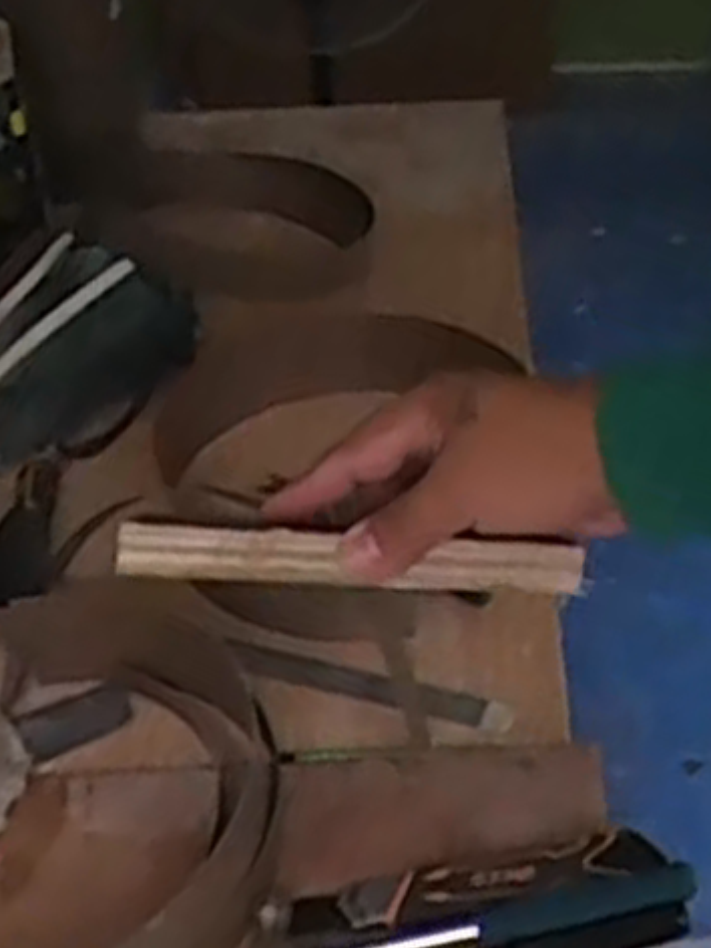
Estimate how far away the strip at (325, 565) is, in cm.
56.2
